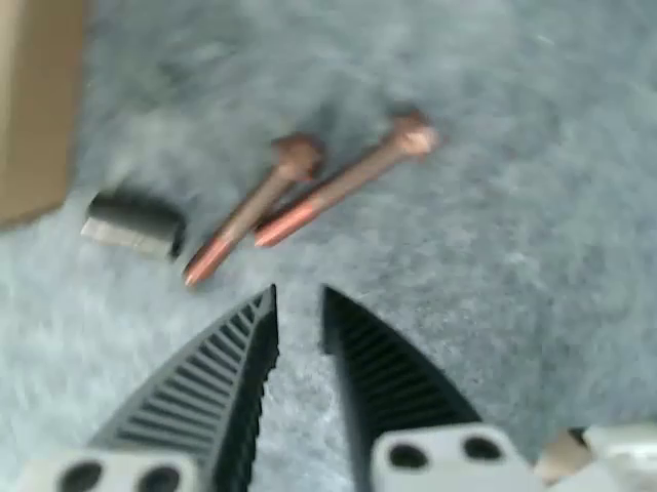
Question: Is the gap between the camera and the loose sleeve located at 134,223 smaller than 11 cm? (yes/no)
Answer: No.

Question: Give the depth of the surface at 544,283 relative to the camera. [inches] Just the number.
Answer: 6.8

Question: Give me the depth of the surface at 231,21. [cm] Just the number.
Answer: 14.4

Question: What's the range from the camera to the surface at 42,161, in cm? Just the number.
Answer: 15.7

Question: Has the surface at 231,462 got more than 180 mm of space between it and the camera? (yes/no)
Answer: No.

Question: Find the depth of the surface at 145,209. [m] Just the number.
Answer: 0.167

